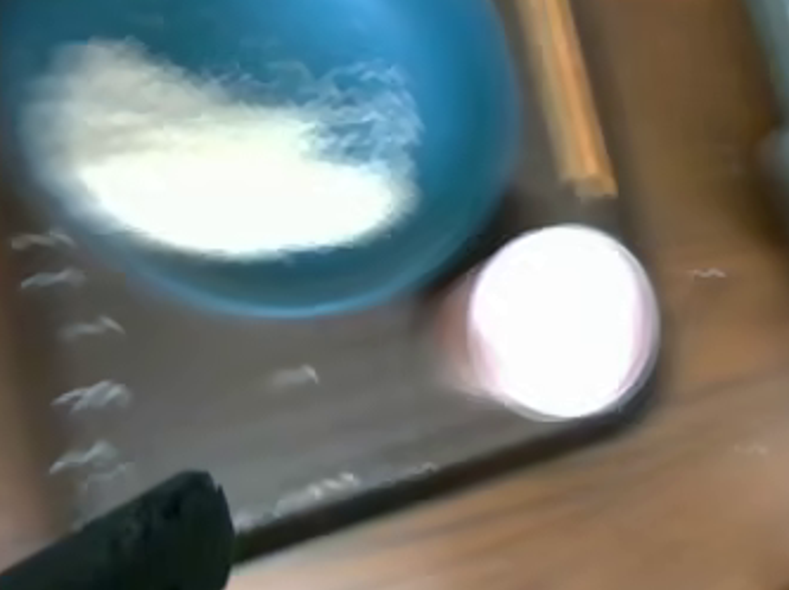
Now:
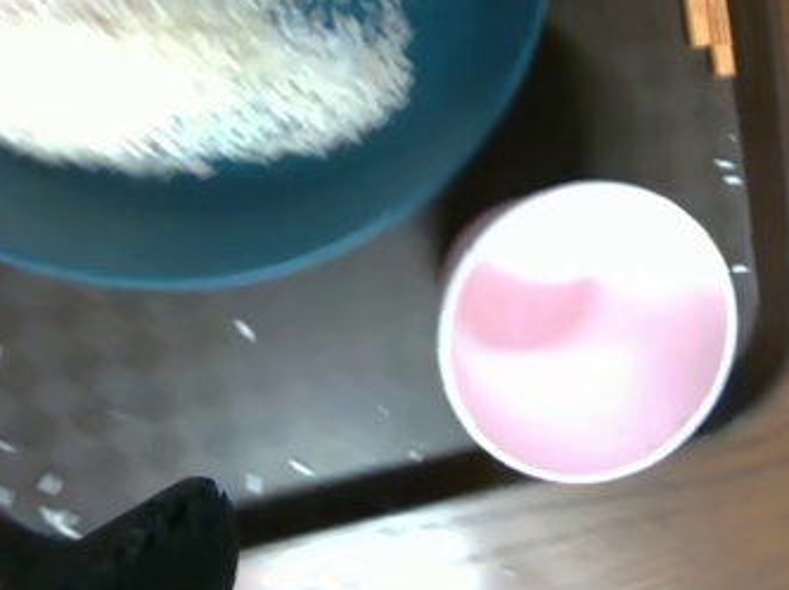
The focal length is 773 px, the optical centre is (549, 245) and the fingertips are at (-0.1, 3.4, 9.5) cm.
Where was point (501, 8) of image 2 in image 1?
[477, 150]
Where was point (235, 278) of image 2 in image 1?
[305, 310]
